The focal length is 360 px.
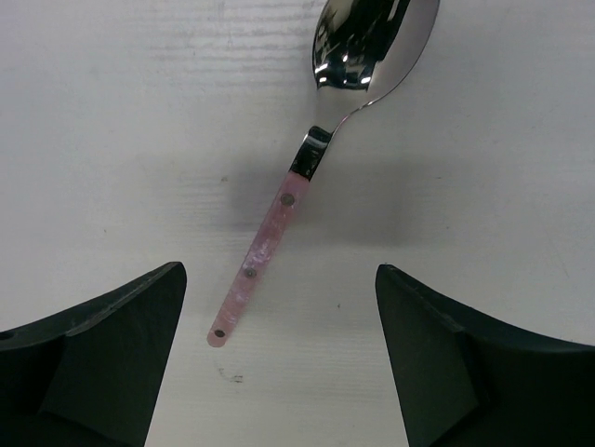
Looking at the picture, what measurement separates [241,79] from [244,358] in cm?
15.8

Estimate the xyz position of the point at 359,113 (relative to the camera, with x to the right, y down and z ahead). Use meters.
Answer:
(0.029, -0.052, 0.163)

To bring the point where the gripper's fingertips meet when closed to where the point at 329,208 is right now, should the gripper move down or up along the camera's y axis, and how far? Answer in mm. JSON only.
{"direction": "up", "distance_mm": 28}

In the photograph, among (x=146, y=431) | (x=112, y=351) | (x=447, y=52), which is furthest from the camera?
(x=447, y=52)

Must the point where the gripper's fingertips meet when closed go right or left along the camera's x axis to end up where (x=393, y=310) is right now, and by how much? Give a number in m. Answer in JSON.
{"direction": "right", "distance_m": 0.040}

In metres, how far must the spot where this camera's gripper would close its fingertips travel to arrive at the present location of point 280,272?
0.049

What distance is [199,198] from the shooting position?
18.4 centimetres

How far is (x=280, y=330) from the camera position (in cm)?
21.2

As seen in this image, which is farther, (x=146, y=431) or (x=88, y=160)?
(x=88, y=160)

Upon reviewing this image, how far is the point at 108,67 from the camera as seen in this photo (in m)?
0.163

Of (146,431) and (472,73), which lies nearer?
(146,431)

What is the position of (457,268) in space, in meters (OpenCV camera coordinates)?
(0.085, 0.020, 0.188)

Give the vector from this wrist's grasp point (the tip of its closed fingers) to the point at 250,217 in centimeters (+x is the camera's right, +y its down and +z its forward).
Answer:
(-1.6, -2.3, 3.6)

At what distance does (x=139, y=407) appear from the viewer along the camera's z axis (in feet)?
0.350

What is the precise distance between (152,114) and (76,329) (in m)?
0.120

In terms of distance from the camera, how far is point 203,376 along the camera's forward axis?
231 millimetres

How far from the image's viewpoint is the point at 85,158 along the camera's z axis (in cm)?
18.1

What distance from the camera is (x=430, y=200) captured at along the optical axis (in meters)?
0.176

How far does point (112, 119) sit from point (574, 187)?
221 millimetres

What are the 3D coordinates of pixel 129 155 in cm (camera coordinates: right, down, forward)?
(-8.1, -3.7, 17.8)

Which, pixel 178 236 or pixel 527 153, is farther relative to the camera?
pixel 178 236

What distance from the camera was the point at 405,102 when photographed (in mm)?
160

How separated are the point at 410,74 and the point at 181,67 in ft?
0.330

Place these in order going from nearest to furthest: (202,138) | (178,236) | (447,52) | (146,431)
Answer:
(146,431)
(447,52)
(202,138)
(178,236)

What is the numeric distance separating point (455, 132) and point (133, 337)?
15.2 cm

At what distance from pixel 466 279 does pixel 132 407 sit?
0.540ft

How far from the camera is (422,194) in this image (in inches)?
6.88
